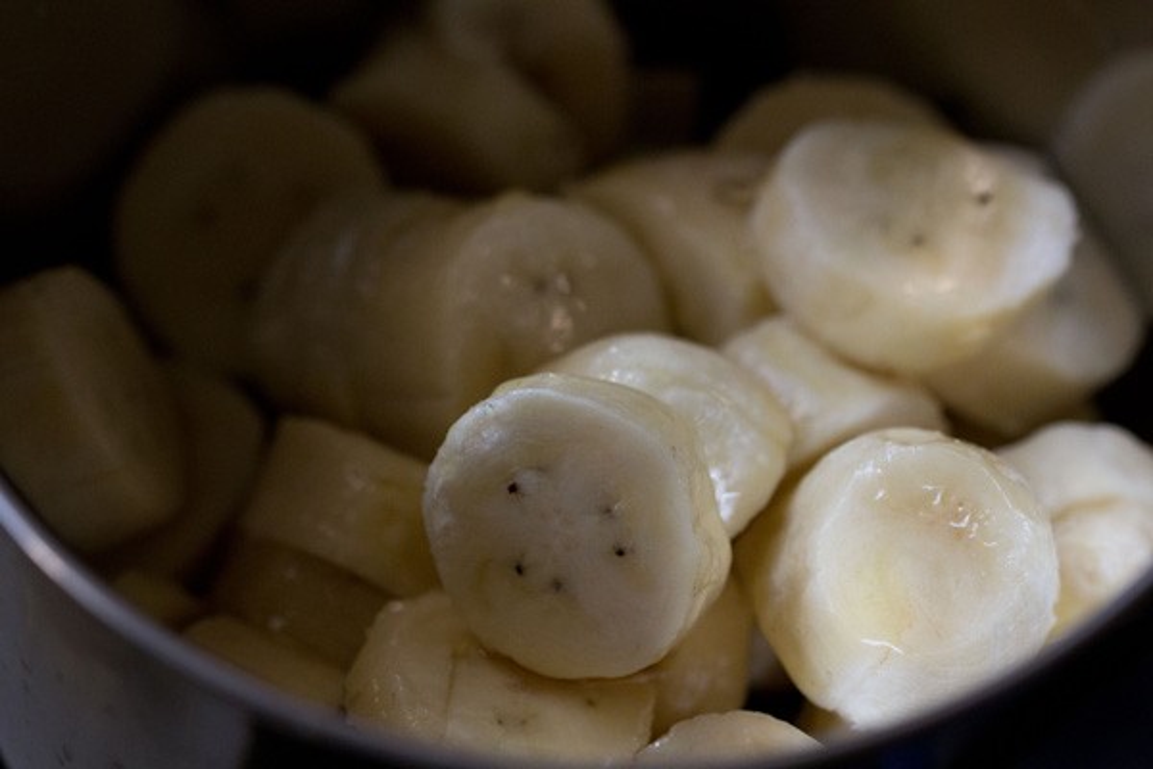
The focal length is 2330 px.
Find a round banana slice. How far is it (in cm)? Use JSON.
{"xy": [906, 241], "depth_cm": 24.0}
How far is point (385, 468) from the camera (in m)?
0.230
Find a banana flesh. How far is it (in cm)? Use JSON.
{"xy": [902, 575], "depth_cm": 20.7}
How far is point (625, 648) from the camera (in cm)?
20.5
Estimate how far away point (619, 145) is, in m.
0.292
